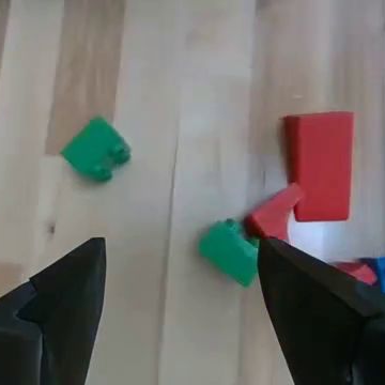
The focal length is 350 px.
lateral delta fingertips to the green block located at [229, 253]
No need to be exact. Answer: 3 centimetres to the right to line up with the green block located at [229, 253].
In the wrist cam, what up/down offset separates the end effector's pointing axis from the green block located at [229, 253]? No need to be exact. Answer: I'd say 3 centimetres down.
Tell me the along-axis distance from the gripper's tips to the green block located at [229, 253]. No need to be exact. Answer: About 6 centimetres, forward only.
